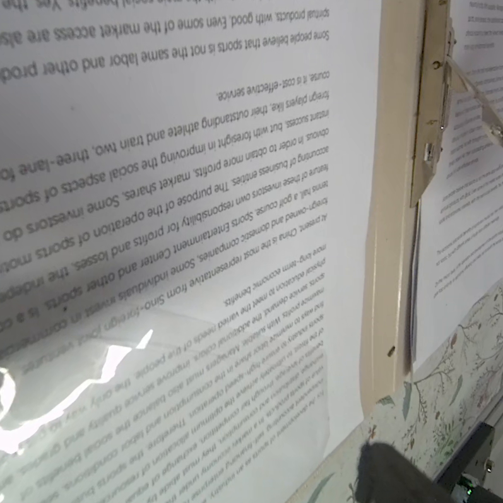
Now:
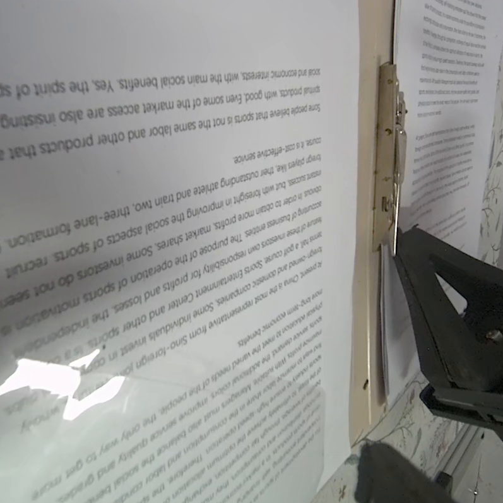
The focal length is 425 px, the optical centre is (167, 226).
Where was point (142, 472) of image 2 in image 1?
[122, 438]
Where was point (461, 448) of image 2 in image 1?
out of view
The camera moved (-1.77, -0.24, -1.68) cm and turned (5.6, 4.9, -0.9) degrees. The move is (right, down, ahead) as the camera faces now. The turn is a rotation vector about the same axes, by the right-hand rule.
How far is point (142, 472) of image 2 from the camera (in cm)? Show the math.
Same point in image 1: (122, 438)
Lens distortion: small, but non-square pixels can throw off triangulation
Depth ~ 13.8 cm
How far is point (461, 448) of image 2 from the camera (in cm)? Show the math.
Same point in image 1: out of view, so can't triangulate
Depth ~ 46.9 cm
